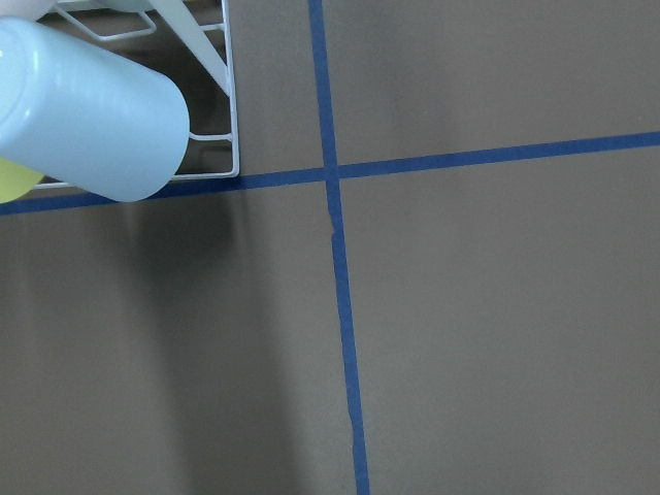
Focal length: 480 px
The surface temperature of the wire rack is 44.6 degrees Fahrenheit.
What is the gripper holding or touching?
No gripper can be clearly made out in the photo, so it isn't possible to say that it is holding or touching anything.

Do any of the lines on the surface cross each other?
Yes, two of the lines cross.

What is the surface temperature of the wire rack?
The wire rack's surface temperature is 44.6 degrees Fahrenheit.

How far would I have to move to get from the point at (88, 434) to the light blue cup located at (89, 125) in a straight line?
around 25.6cm

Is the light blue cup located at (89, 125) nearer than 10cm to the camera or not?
no

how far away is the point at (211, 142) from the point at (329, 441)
around 23.5cm

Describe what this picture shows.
A light blue cup-like object lies in a white wire rack at the upper left, on a plain grey-brown surface marked with crossing blue lines.

